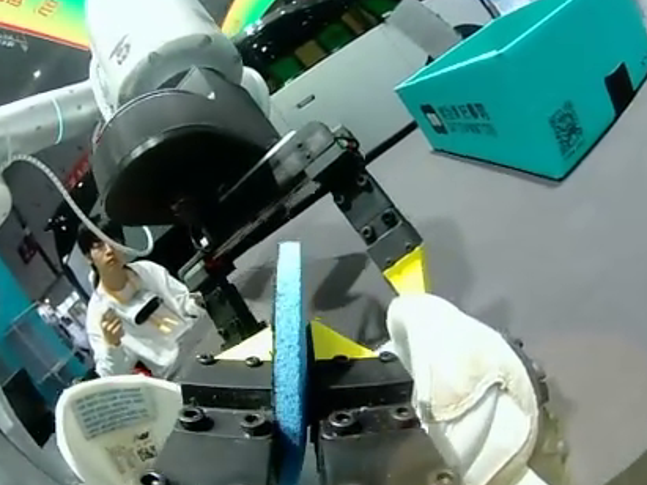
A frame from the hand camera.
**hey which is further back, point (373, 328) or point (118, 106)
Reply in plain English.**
It's point (373, 328).

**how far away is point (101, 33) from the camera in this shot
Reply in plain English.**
0.169 m.

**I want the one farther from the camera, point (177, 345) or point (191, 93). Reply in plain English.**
point (177, 345)

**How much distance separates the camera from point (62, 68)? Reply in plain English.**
Looks like 3.876 m.

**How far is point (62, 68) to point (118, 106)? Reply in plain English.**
That's roughly 6.407 m.

